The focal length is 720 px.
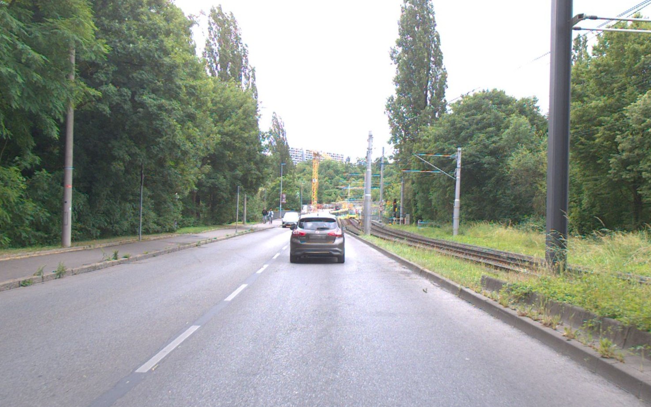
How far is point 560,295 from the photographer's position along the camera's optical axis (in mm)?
10095

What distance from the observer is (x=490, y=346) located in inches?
335

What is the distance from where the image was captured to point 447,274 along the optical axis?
1715cm

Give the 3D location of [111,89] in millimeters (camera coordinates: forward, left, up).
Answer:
(24705, 7277, 3701)

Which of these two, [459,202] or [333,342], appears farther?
[459,202]

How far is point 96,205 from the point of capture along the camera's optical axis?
3061 cm

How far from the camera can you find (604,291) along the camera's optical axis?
884cm

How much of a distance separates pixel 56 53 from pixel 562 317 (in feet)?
46.3

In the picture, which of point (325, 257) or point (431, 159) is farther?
point (431, 159)

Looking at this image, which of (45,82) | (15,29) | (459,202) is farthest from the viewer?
(459,202)

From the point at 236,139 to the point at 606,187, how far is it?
2798cm

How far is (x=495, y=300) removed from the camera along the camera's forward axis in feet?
39.5

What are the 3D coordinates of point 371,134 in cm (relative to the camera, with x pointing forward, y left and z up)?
(4712, -304, 434)

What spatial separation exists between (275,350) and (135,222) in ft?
87.9

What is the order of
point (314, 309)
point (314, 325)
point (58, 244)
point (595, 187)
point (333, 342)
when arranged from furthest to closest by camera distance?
point (595, 187), point (58, 244), point (314, 309), point (314, 325), point (333, 342)

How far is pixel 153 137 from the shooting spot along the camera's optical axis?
30.9 meters

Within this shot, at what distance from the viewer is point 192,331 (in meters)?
9.69

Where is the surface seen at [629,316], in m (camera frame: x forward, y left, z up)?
(7.59, -3.29, -1.17)

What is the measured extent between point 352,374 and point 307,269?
13667mm

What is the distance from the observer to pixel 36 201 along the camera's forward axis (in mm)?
26883

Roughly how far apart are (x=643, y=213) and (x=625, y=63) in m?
8.80

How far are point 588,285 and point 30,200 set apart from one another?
783 inches

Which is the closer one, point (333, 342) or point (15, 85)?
point (333, 342)
